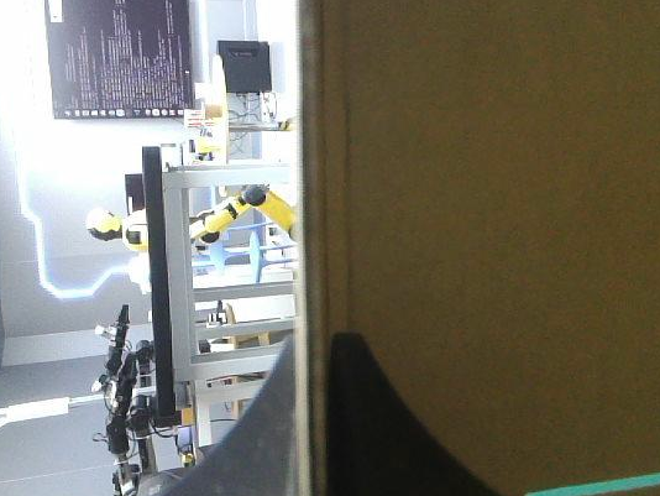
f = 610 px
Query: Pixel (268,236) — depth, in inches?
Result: The camera sees pixel (268,236) at a depth of 141.7 in.
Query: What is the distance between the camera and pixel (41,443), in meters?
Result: Relative to the camera, pixel (41,443) sits at a depth of 3.683 m.
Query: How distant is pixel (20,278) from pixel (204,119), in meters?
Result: Pixel (204,119) and pixel (20,278) are 2.185 m apart.
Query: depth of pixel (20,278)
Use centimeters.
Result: Relative to the camera, pixel (20,278) sits at a depth of 458.9 cm.
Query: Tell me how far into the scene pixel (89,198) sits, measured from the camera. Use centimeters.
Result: Pixel (89,198) is at a depth of 455.7 cm.
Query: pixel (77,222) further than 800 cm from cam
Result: No
